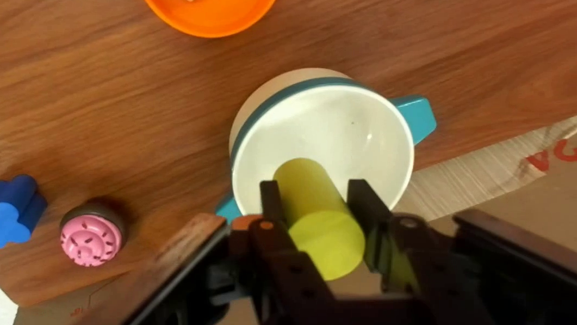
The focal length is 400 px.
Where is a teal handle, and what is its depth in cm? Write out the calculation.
Position in the image: (413, 105)
Opposite edges: (406, 95), (428, 136)
Span in the image = sqrt((428 - 406)**2 + (136 - 95)**2) = 47 px
Physical span ~ 3.2 cm
Depth = focal length * physical span / span in the image = 400 * 3.2 / 47 = 27.2 cm
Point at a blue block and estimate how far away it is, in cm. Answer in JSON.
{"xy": [4, 214], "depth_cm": 27.9}
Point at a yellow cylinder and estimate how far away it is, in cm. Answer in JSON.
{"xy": [326, 232], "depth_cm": 12.4}
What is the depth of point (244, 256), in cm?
11.2
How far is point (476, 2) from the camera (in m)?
0.289
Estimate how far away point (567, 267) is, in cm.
9.6
